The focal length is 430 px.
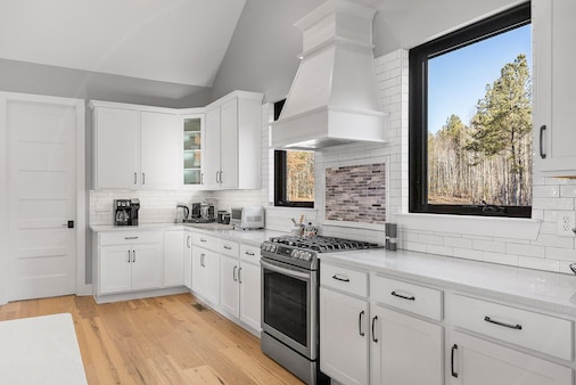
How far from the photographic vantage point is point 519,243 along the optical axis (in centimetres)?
239

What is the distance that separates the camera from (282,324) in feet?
10.6

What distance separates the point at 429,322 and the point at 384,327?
33 cm

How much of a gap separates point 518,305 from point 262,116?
3.81 meters

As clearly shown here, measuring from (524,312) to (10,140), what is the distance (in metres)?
5.57

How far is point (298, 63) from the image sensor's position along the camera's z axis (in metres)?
4.42

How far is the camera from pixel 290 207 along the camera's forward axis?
460 centimetres

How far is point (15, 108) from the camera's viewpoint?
5.15 meters

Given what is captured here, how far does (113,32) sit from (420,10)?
3.87m

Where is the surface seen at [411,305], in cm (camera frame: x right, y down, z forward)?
(63, 58, 222)

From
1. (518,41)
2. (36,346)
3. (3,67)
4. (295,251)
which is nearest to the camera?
(36,346)

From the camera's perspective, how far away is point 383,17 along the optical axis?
11.0 feet

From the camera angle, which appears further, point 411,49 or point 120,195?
point 120,195

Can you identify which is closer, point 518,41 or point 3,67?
point 518,41

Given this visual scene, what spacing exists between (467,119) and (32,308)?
4.90 m

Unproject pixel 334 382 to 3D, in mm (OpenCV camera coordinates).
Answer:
(313, 1293, 2903)

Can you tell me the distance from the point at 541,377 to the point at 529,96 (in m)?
1.56

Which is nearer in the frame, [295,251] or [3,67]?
[295,251]

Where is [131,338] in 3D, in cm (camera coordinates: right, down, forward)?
(-143, 134, 383)

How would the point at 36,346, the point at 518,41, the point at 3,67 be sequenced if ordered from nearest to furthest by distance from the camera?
the point at 36,346, the point at 518,41, the point at 3,67

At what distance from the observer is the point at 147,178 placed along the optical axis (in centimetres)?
564

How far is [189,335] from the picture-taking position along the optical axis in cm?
395

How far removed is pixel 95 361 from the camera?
3.31 metres
